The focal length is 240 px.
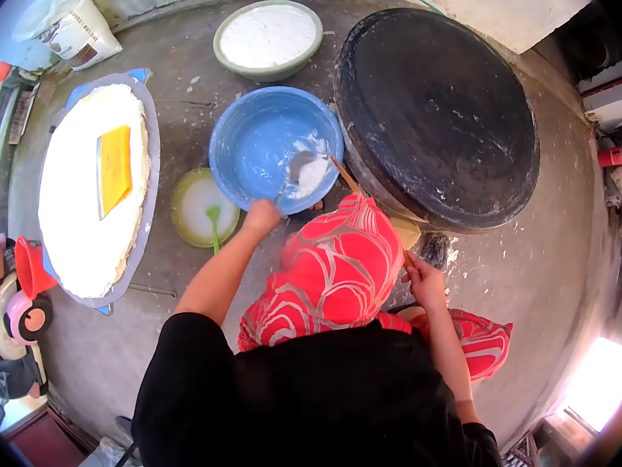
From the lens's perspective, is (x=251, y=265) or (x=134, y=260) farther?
(x=251, y=265)

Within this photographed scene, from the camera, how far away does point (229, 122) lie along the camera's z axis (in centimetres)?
57.2

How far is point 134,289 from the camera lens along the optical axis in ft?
2.320

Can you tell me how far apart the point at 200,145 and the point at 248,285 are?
479 mm

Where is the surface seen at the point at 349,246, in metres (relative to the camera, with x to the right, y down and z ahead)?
(0.046, 0.016, 0.280)

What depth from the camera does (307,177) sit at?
673 millimetres

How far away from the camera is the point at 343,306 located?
29.6 cm

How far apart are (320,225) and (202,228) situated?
0.457 meters

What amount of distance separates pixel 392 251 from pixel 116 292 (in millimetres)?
532

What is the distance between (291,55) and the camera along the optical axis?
543 mm

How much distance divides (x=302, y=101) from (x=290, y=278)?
18.85 inches

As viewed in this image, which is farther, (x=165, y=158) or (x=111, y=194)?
(x=165, y=158)

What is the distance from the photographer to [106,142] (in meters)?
0.343

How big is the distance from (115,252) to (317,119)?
0.605 m

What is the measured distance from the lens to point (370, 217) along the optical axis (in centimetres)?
29.3

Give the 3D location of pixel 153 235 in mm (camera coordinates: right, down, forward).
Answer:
(-558, 14, 721)

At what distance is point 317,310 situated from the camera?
1.016ft

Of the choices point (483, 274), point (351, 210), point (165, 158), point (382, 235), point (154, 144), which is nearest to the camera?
point (382, 235)

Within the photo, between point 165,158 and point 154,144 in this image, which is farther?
point 165,158

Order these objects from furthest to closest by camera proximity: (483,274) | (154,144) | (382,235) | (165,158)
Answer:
(483,274), (165,158), (154,144), (382,235)

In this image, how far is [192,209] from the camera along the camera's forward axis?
66.5cm

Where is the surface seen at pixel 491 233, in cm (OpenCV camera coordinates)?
(70.9, 1.0, 74.6)

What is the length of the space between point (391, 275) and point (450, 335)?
0.687ft
